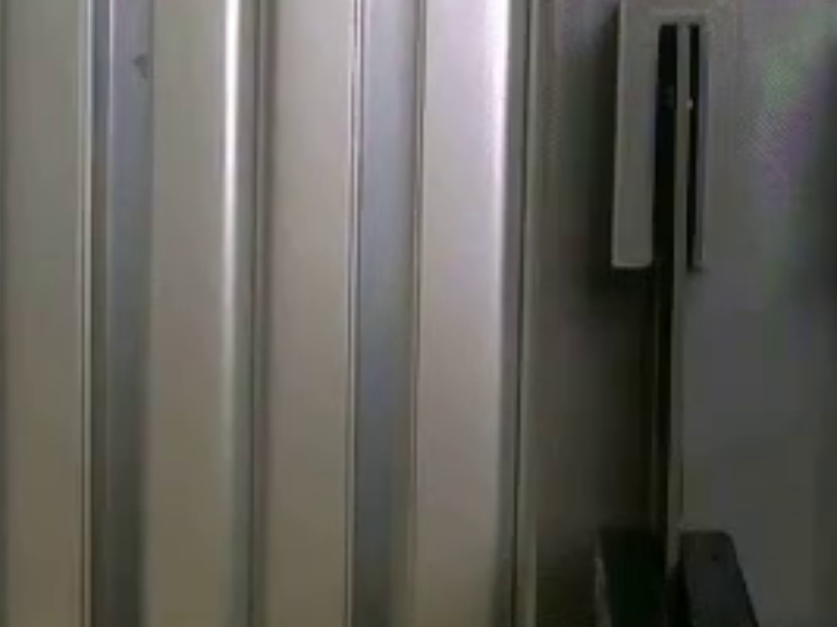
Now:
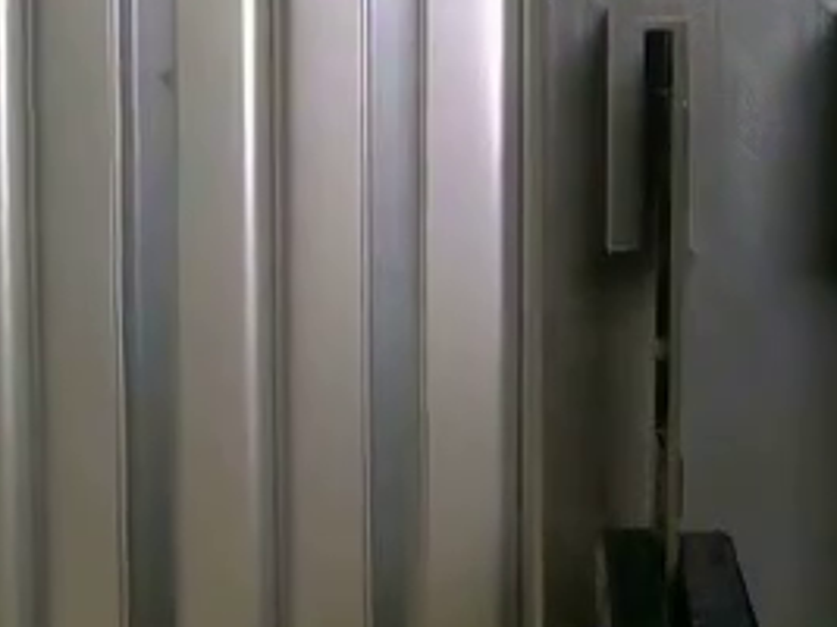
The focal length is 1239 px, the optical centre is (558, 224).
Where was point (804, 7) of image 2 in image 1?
[835, 2]
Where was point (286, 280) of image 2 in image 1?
[267, 283]
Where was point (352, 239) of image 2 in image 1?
[339, 241]
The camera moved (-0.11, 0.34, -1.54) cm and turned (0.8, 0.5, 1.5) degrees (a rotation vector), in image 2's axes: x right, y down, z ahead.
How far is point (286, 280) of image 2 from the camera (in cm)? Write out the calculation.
In image 1: (267, 283)
Lens distortion: small
With the camera's turn undone = (267, 283) rotated by (-0.8, -0.5, -1.5) degrees = (257, 308)
Shift in x = 257 - 286 = -29 px
Pixels from centre = 257 - 558 = -301 px
Depth = (focal length · move right - pixels from centre · move ahead) / shift = (1239 · (-0.11) - (-301) · (-1.54)) / (-29) = (-136.29 - 463.54) / (-29) = -599.83 / (-29) = 20.7 cm
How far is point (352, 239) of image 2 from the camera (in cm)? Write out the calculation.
In image 1: (339, 241)
Lens distortion: small
With the camera's turn undone = (339, 241) rotated by (-0.8, -0.5, -1.5) degrees = (329, 264)
Shift in y = 264 - 239 = 25 px
Pixels from centre = 264 - 224 = 40 px
Depth = (focal length · move down - pixels from centre · move ahead) / shift = (1239 · 0.34 - 40 · (-1.54)) / 25 = (421.26 - (-61.6)) / 25 = 482.86 / 25 = 19.3 cm
